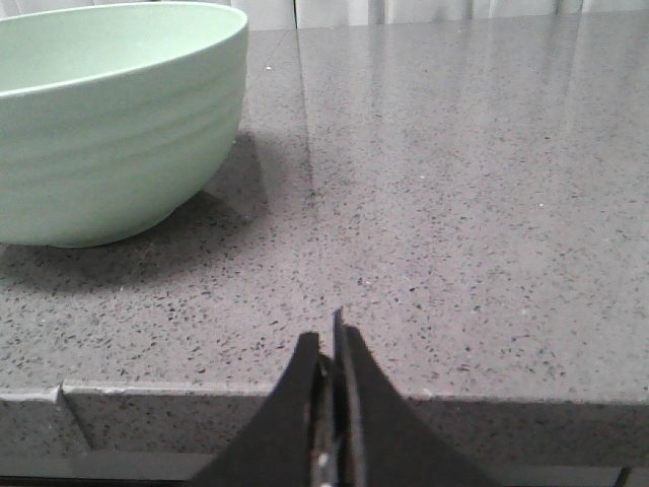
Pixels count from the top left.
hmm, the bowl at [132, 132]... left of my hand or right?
left
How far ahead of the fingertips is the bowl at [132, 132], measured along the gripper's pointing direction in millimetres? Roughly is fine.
103 mm
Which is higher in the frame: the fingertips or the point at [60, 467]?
the fingertips
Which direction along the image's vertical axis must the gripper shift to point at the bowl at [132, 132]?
up
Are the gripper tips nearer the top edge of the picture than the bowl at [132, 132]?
no
